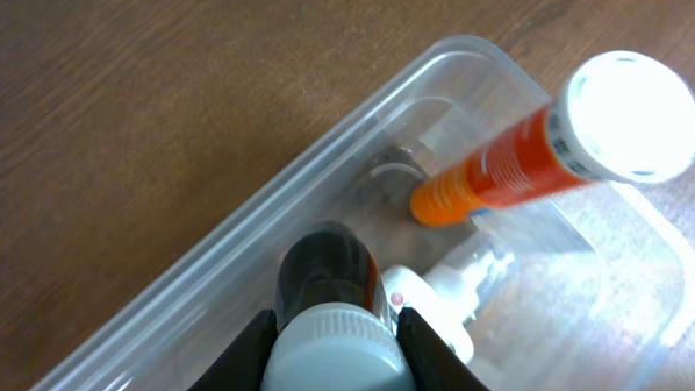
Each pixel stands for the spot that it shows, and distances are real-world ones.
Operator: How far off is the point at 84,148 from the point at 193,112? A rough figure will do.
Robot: About 7 centimetres apart.
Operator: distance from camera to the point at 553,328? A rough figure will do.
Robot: Its depth is about 23 centimetres.
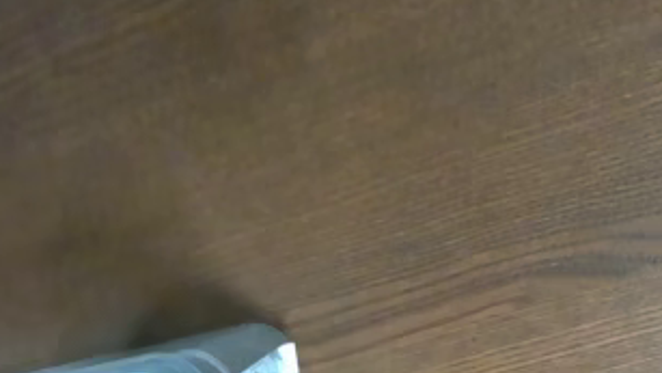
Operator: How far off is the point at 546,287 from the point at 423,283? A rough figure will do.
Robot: About 6 centimetres apart.
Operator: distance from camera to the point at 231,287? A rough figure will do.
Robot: Its depth is about 35 centimetres.
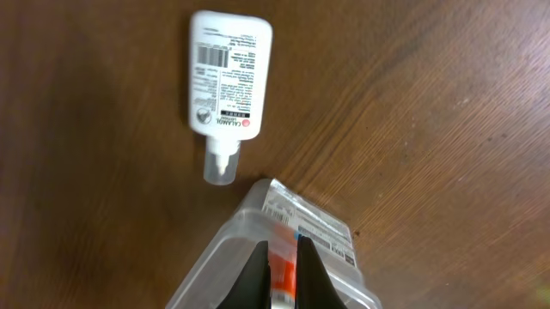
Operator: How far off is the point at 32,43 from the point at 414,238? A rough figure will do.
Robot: About 42 centimetres apart.
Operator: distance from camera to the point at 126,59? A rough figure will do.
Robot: Its depth is about 26 centimetres.
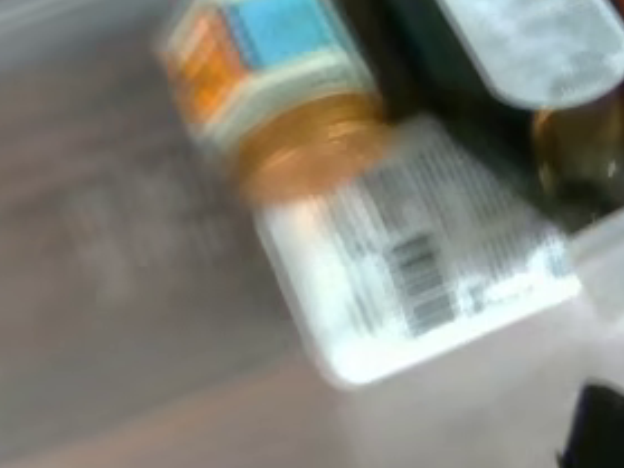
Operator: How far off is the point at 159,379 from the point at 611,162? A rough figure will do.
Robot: About 14 centimetres apart.
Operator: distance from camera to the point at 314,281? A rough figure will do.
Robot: Its depth is about 19 centimetres.
